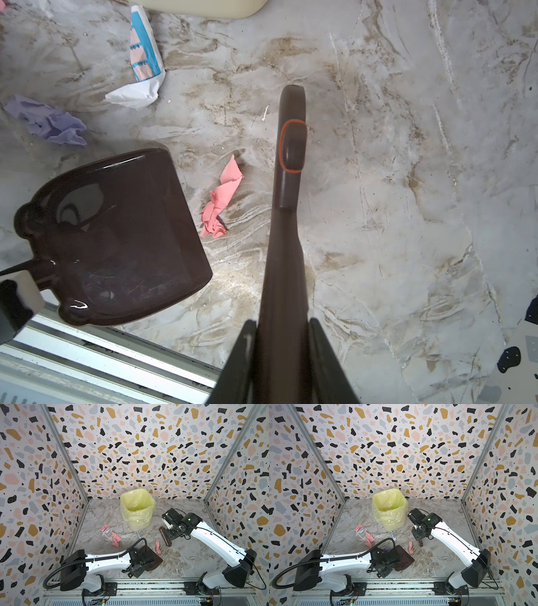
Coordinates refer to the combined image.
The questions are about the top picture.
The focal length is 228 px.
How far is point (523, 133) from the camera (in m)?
0.321
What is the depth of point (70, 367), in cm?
28.7
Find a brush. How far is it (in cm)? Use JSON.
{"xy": [289, 165], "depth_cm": 14.4}
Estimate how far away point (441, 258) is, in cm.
32.9
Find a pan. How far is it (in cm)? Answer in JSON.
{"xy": [113, 239], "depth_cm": 23.5}
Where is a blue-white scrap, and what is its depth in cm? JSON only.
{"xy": [144, 52], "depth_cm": 24.1}
